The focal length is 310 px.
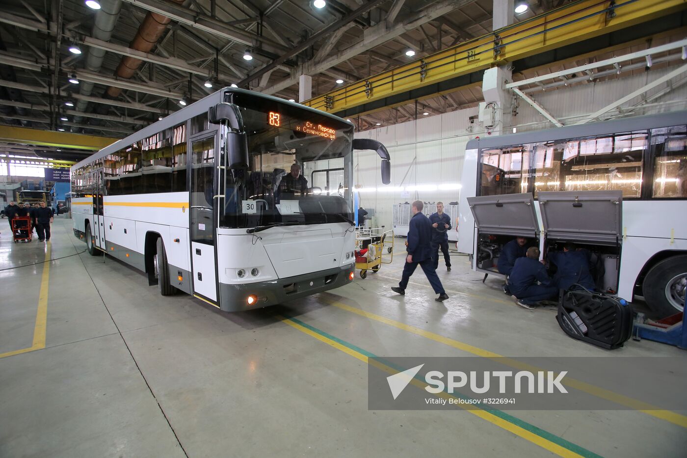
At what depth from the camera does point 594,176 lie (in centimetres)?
576

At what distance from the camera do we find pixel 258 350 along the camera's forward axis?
3.84 m

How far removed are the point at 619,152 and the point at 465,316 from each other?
3.99 meters

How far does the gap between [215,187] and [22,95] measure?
80.2ft

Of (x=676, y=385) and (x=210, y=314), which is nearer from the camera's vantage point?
(x=676, y=385)

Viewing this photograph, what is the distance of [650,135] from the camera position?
5.11m

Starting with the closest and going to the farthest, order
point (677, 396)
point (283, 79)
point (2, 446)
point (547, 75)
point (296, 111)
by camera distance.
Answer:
point (2, 446) → point (677, 396) → point (296, 111) → point (547, 75) → point (283, 79)

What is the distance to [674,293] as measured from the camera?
4.79m

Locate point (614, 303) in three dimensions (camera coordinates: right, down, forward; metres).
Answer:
(3.41, 0.93, 3.89)

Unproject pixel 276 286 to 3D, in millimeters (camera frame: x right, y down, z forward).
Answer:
(-902, 773, 4160)

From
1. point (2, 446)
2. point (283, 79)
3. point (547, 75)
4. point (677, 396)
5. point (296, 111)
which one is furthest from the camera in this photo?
point (283, 79)

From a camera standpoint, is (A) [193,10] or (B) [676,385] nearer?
(B) [676,385]

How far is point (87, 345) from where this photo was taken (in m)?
3.96

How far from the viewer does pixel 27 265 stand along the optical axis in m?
8.80

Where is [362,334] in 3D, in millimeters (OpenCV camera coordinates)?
(272, 1475, 4340)

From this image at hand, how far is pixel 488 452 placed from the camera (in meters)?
2.26

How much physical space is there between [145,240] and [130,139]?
252cm

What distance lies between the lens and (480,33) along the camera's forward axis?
13023mm

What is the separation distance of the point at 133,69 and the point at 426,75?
38.3 feet

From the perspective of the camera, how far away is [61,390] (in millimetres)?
2994

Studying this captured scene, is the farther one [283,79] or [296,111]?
[283,79]

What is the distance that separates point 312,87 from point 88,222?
37.8ft

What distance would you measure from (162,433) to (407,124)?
17.2 m
